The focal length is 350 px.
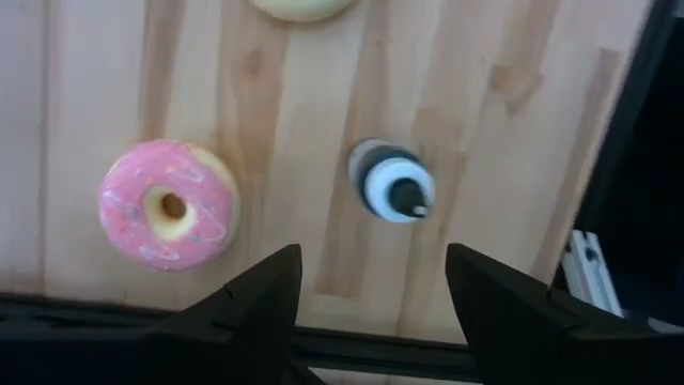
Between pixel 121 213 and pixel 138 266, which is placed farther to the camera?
pixel 138 266

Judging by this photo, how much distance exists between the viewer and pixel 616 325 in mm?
60

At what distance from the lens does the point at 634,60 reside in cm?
23.8

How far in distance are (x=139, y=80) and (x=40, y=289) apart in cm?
16.1

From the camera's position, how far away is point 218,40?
21.2 cm

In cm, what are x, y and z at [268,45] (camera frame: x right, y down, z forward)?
(-4.7, -9.4, 21.5)

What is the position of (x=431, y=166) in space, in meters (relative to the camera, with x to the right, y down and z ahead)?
(0.061, -0.021, 0.243)

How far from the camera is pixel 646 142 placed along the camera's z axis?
0.830 ft

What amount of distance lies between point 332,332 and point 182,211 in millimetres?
142

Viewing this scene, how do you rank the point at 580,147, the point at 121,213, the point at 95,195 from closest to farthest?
the point at 121,213 → the point at 95,195 → the point at 580,147

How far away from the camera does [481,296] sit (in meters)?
0.085

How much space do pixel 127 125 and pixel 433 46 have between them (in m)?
0.203

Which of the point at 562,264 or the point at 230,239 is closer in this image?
the point at 230,239

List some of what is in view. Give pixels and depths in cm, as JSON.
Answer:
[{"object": "small dark bottle", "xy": [393, 189], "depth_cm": 14.4}, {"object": "pink donut", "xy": [169, 203], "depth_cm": 21.7}]

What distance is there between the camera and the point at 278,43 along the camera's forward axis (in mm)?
215

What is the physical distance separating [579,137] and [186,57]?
274 mm

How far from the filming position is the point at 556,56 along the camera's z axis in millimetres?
233

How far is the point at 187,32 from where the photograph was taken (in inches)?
8.23
